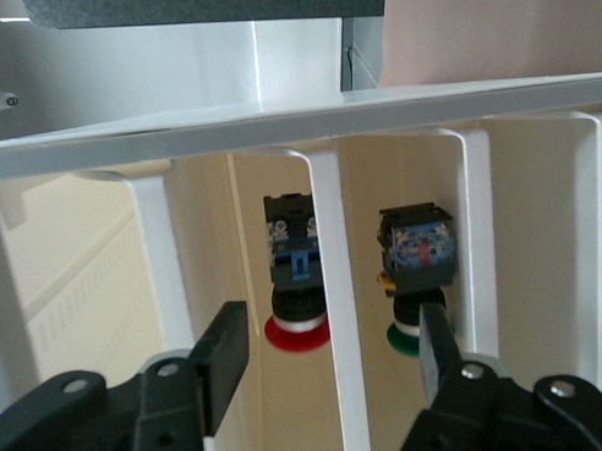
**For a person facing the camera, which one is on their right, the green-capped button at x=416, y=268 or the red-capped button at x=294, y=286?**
the red-capped button

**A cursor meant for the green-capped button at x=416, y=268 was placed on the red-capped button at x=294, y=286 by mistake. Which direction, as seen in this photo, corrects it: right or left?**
right

